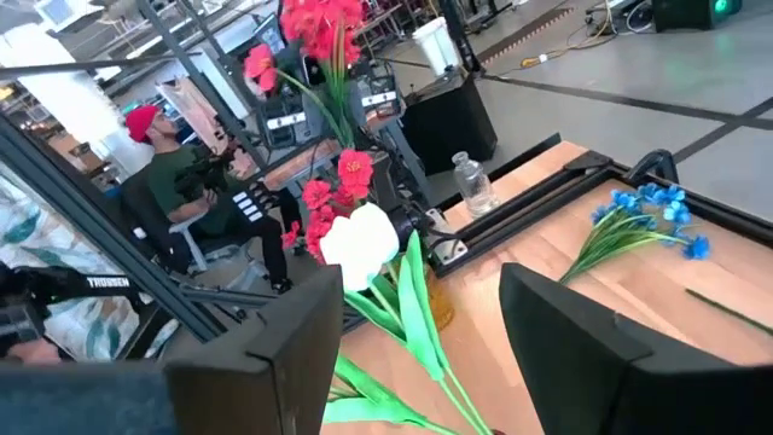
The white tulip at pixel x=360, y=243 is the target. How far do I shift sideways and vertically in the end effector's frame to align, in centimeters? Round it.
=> Move 3 cm left and 6 cm down.
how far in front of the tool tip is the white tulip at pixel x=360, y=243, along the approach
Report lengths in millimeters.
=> Estimated 144 mm.
